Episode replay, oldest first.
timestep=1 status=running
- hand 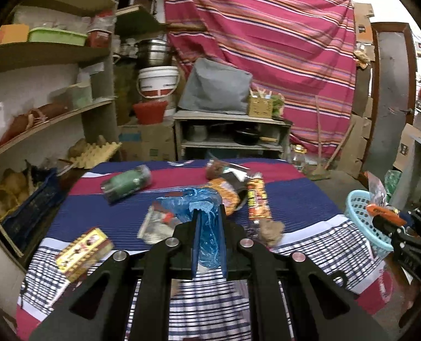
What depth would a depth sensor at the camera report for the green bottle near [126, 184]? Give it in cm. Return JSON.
{"answer_cm": 37.0}
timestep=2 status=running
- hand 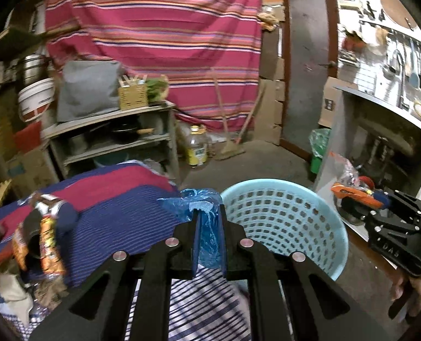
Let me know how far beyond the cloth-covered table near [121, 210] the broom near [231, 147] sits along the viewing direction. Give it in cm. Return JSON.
{"answer_cm": 126.2}
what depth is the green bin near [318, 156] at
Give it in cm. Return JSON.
{"answer_cm": 94.4}
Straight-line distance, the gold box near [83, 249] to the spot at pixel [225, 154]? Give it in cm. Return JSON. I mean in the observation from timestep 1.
{"answer_cm": 111.5}
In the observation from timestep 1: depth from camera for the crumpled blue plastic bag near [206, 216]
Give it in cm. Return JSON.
{"answer_cm": 10.9}
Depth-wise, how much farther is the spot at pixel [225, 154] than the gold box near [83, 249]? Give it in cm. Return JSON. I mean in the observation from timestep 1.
{"answer_cm": 103.0}
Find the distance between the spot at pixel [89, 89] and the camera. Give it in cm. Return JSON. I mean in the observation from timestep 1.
{"answer_cm": 61.6}
